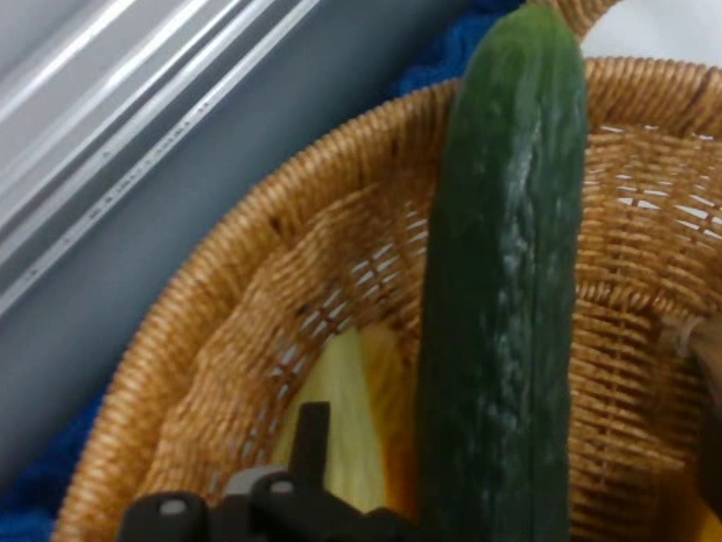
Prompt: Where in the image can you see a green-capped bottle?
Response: not in frame

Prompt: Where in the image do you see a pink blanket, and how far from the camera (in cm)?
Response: not in this picture

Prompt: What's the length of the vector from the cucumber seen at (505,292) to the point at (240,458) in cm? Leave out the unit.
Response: 10.7

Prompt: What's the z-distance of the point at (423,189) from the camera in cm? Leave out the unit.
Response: 25.9

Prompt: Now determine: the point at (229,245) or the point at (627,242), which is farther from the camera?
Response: point at (627,242)

